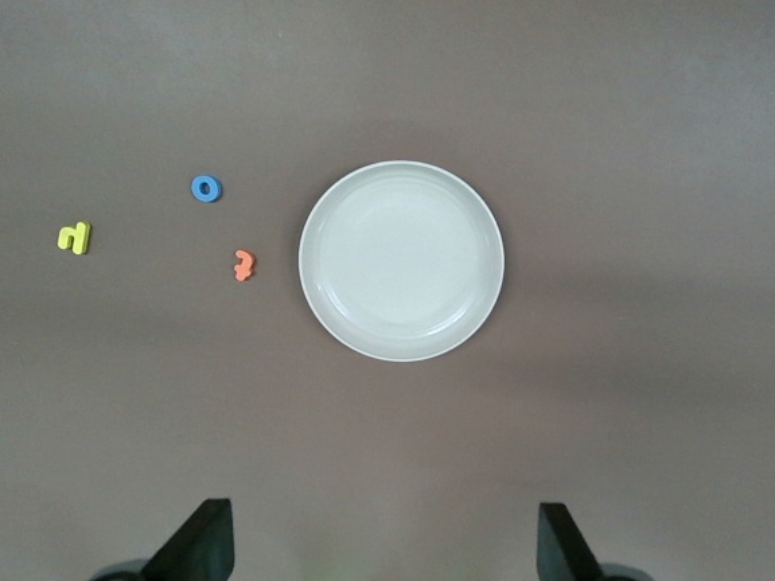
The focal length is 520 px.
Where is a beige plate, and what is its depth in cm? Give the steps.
Location: (401, 260)
Edges: (298, 260), (505, 260)
Apparent size = 505 - 298 = 207 px
Actual size ≈ 20.0 cm
Distance from the camera = focal length * actual size / apparent size = 520 * 20.0 / 207 = 50.2 cm
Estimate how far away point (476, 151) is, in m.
0.493
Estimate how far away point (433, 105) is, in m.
0.480
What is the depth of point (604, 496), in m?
0.624
